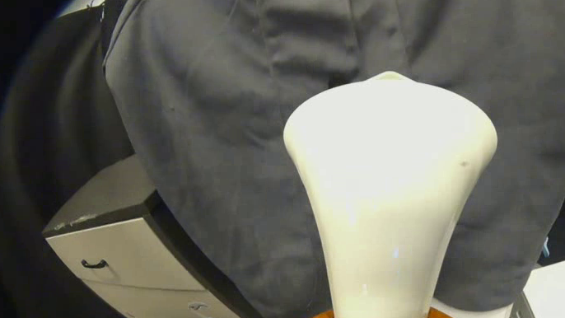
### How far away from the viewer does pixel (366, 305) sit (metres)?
~0.088 metres

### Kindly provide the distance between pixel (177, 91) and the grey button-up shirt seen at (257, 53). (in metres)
~0.100 metres

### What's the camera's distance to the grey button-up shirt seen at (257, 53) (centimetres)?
~22.4 centimetres

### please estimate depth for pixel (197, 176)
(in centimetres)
~27.8 centimetres

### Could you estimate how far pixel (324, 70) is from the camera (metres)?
~0.211 metres

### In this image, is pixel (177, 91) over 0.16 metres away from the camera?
Yes

